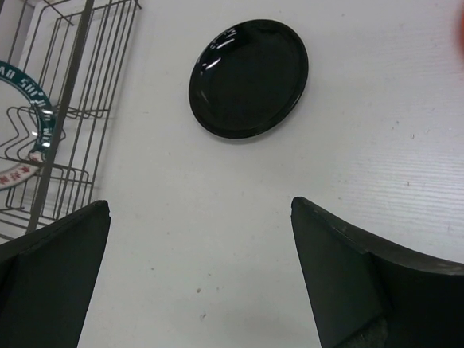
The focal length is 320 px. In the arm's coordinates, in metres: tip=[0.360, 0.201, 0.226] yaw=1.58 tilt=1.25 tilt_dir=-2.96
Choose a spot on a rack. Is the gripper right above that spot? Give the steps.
Rack: at (77, 39)
Spot straight below the gripper: (301, 239)
Offset right in the picture: about -0.218 m
Offset up in the picture: about 0.244 m
Picture right, in the arm's axes = (cos(yaw), sin(yaw)) = (cos(1.58), sin(1.58)) = (-0.009, 1.000)
Picture up, in the arm's axes = (-sin(yaw), cos(yaw)) = (-1.000, -0.009)
Move = offset right * picture right + offset up * picture up = -0.218 * (-0.009, 1.000) + 0.244 * (-1.000, -0.009) = (-0.242, -0.220) m
New position = tip + move = (0.360, 0.201) + (-0.242, -0.220) = (0.118, -0.019) m
Distance to move = sqrt((-0.242)^2 + (-0.220)^2) = 0.327 m
Lined up (within 0.02 m)? 0.327 >= 0.02, so no
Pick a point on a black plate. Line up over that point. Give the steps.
Black plate: at (249, 76)
Spot straight below the gripper: (301, 239)
Offset right in the picture: about -0.038 m
Offset up in the picture: about 0.192 m
Picture right, in the arm's axes = (cos(yaw), sin(yaw)) = (cos(1.58), sin(1.58)) = (-0.009, 1.000)
Picture up, in the arm's axes = (-sin(yaw), cos(yaw)) = (-1.000, -0.009)
Move = offset right * picture right + offset up * picture up = -0.038 * (-0.009, 1.000) + 0.192 * (-1.000, -0.009) = (-0.192, -0.040) m
New position = tip + move = (0.360, 0.201) + (-0.192, -0.040) = (0.168, 0.161) m
Distance to move = sqrt((-0.192)^2 + (-0.040)^2) = 0.196 m
Lined up before moving (within 0.02 m)? 0.196 >= 0.02, so no
